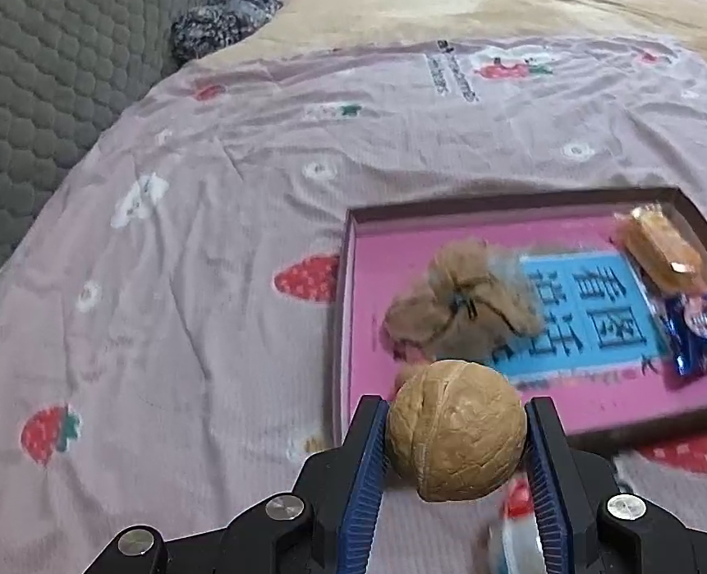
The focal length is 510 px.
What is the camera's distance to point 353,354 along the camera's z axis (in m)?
0.35

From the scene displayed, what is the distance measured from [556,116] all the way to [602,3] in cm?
79.8

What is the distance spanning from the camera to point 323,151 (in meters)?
0.55

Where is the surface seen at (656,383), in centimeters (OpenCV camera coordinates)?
(19.8, 6.6, 28.9)

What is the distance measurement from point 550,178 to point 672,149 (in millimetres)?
162

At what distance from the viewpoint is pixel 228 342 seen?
379mm

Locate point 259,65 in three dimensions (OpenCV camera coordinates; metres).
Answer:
(-0.173, -0.371, 0.800)

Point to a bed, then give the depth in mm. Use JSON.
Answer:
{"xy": [633, 13], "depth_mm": 956}

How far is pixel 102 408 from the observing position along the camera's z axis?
343mm

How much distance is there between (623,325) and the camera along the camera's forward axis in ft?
1.08

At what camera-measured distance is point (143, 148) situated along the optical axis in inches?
24.85

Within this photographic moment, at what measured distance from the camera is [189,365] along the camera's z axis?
36.7 cm

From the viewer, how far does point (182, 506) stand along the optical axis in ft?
0.93

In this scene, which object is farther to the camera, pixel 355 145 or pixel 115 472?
pixel 355 145

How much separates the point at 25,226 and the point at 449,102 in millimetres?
609

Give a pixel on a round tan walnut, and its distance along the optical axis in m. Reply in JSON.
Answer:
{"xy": [457, 429], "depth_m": 0.100}

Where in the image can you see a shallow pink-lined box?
(633, 406)

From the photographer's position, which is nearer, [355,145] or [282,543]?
[282,543]

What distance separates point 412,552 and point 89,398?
26.2cm

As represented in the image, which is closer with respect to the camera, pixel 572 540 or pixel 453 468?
pixel 572 540

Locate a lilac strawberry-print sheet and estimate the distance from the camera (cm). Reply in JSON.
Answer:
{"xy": [206, 227], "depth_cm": 48.8}
